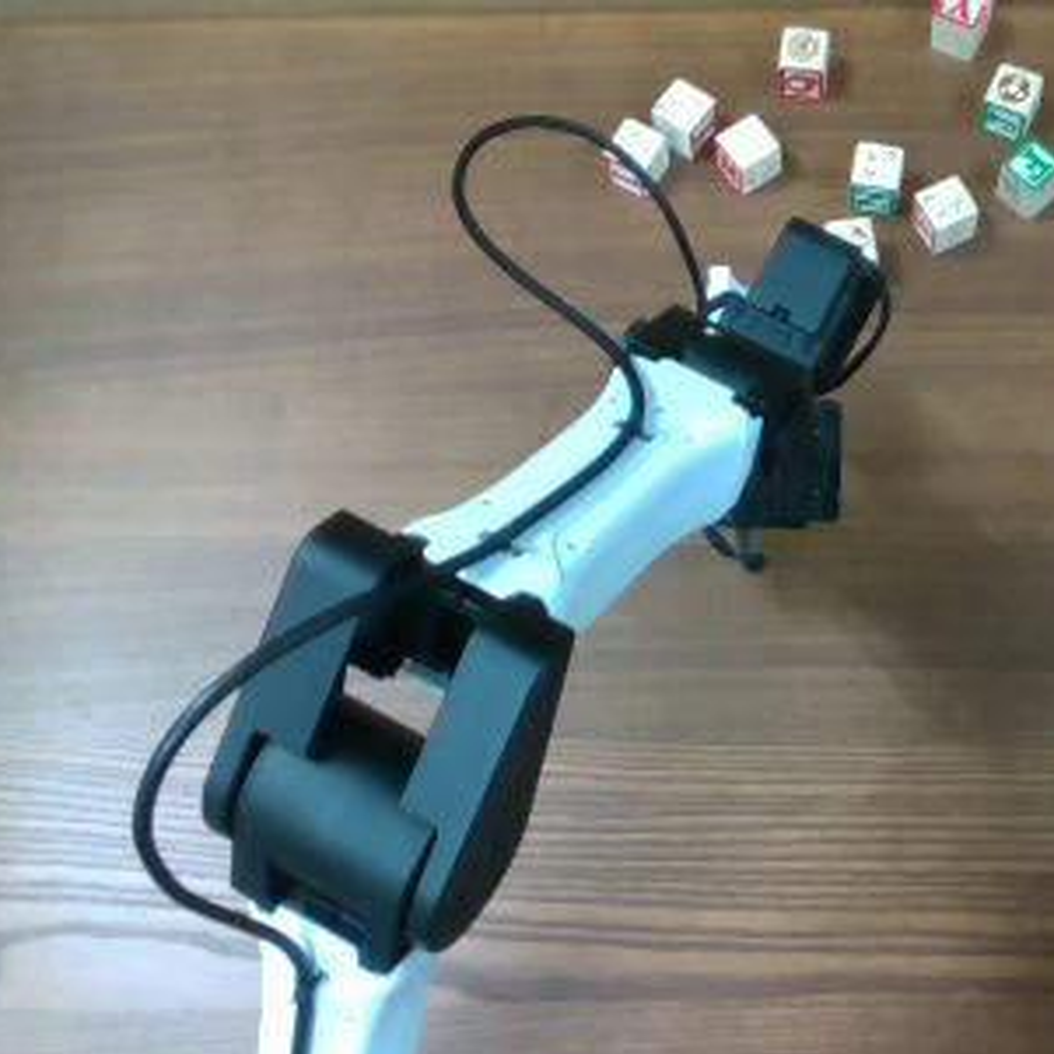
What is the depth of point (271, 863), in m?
0.536
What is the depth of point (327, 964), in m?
0.560
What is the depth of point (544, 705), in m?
0.508
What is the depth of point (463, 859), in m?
0.507
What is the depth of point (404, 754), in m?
0.532
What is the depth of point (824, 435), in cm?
85.1
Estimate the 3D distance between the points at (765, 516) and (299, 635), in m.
0.376
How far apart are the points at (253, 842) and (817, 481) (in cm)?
40.5
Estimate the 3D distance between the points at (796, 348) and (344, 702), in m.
0.284
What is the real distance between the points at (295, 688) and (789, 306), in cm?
31.8
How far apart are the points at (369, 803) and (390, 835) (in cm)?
1.3
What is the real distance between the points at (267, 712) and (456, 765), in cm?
6.8
